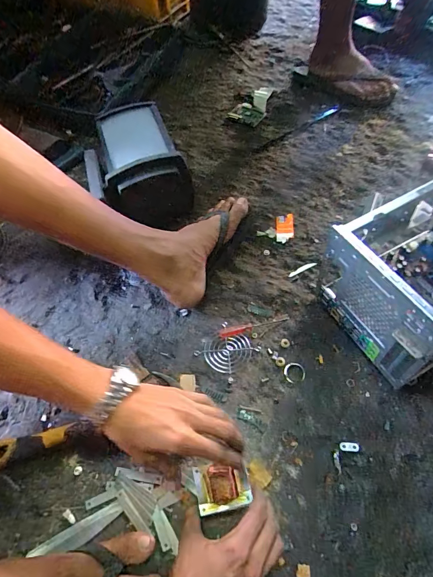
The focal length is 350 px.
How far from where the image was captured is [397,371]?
52.5 cm

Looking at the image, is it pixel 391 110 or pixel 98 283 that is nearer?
pixel 98 283

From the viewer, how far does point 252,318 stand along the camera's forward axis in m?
0.592

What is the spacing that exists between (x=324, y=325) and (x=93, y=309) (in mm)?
402

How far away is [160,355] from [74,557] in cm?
26.8

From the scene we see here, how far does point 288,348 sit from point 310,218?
0.288 m

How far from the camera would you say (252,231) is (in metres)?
0.697

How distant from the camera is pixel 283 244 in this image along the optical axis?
673 millimetres

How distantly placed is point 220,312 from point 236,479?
0.260 metres

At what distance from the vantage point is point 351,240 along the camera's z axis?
17.64 inches

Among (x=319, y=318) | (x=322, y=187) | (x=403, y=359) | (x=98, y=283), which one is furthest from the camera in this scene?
(x=322, y=187)

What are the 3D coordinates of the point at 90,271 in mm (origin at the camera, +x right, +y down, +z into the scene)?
(-245, -32, 680)

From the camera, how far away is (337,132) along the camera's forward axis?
0.831 metres

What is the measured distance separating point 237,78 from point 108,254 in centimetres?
72.6

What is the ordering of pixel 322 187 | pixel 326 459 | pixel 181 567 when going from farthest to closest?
pixel 322 187 > pixel 326 459 > pixel 181 567

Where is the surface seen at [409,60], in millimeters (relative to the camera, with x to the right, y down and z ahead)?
(515, -608, 929)

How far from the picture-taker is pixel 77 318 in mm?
614

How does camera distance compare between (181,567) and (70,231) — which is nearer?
(181,567)

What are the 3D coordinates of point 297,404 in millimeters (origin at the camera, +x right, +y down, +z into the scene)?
(120, 172, 516)

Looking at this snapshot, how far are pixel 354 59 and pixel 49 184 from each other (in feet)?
2.618

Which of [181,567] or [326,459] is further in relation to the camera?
[326,459]

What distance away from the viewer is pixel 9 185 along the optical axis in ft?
1.500

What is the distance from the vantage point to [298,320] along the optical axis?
584 millimetres
